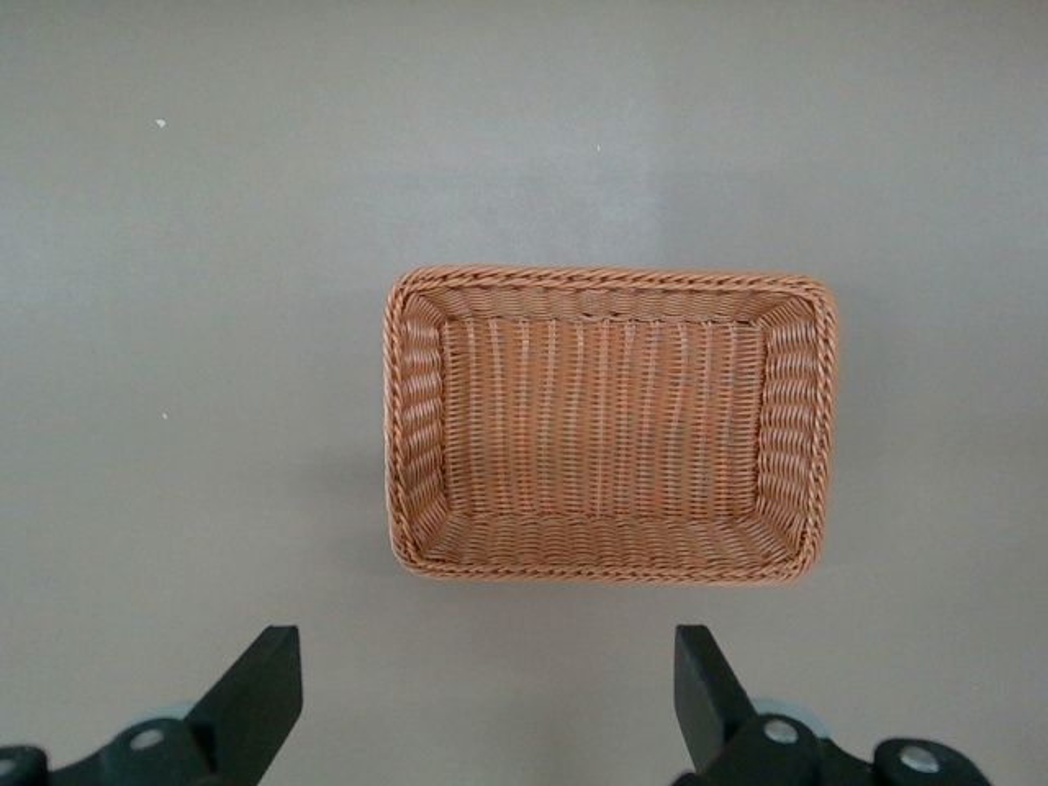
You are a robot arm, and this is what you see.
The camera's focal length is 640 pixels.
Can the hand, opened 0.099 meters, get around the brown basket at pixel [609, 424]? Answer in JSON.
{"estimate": false}
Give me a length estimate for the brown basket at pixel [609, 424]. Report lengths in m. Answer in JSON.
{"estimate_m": 0.338}
